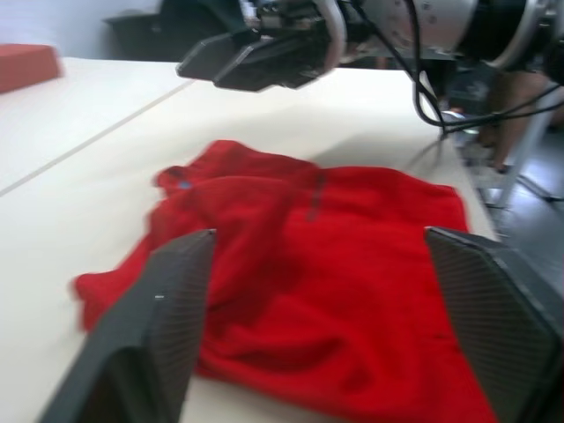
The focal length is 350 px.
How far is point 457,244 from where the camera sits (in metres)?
0.082

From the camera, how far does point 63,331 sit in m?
0.170

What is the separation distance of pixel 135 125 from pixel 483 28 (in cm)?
36.8

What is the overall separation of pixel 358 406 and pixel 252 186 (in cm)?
10.5

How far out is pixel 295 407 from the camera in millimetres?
138

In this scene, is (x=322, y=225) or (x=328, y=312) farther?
(x=322, y=225)

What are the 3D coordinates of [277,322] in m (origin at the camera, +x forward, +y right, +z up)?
(0.165, -0.002, -0.052)

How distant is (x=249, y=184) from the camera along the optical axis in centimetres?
17.2

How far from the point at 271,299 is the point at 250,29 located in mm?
197

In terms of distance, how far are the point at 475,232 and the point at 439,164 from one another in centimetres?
11.0

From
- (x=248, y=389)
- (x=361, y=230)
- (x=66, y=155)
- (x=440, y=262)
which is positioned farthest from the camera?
(x=66, y=155)

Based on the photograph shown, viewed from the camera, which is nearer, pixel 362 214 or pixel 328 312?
pixel 328 312

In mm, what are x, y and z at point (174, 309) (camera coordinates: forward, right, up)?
(64, -20, -18)

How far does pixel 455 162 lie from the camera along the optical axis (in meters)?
0.334

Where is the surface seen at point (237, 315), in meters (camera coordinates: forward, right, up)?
(0.168, -0.021, -0.050)

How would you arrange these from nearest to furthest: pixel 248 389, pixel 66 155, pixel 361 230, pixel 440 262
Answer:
pixel 440 262
pixel 248 389
pixel 361 230
pixel 66 155

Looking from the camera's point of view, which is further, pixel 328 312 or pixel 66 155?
pixel 66 155

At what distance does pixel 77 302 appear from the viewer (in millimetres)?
185

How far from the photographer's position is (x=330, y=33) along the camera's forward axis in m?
0.243

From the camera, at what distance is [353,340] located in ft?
0.513

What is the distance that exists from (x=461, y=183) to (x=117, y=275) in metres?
0.276

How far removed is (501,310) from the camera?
6.7 centimetres

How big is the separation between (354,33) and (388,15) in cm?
2.9
